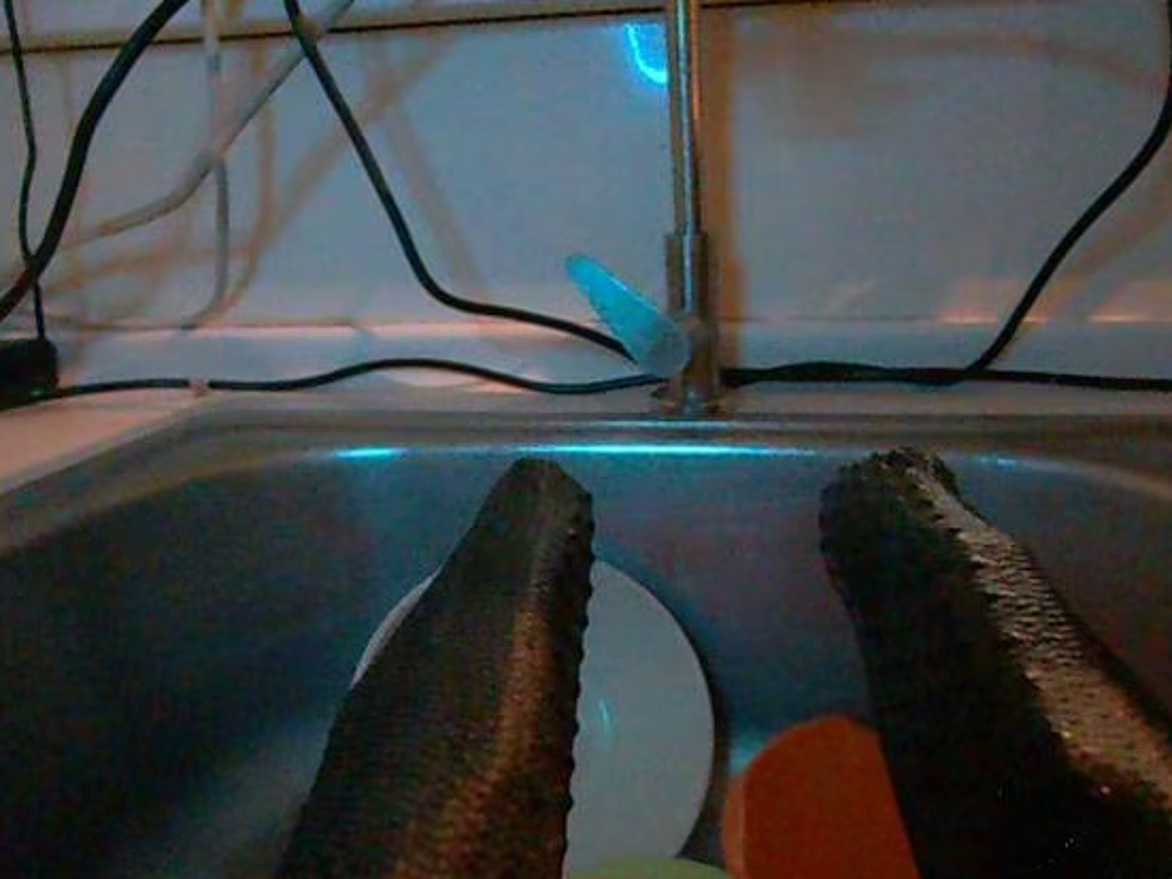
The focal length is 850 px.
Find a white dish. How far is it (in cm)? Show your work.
Location: (645, 714)
Edge pixels: (634, 855), (656, 599)
Size in the image = √((656 − 634)² + (855 − 599)²) = 257 px
Real size ≈ 11.1 cm
Distance = focal length × real size ÷ size in the image = 850 × 11.1 ÷ 257 = 36.7 cm
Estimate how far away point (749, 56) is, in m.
0.408
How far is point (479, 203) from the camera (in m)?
0.459
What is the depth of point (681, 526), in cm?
40.1
